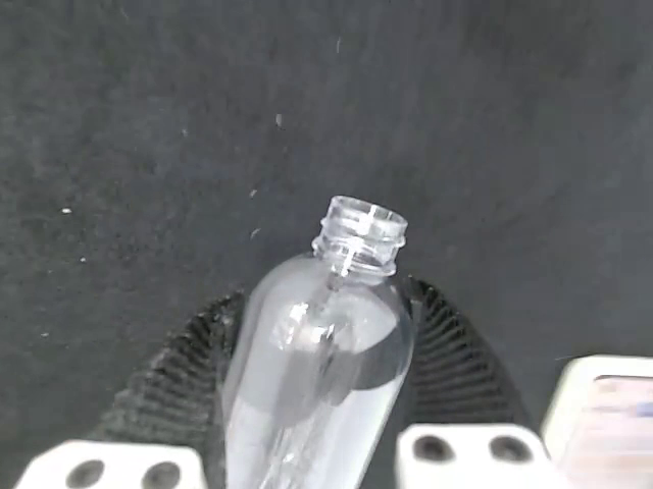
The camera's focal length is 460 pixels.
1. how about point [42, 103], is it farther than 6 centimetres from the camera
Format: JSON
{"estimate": true}
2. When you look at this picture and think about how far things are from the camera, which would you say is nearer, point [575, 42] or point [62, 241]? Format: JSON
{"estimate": "point [62, 241]"}
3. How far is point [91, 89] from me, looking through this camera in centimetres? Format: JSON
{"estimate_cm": 11.6}
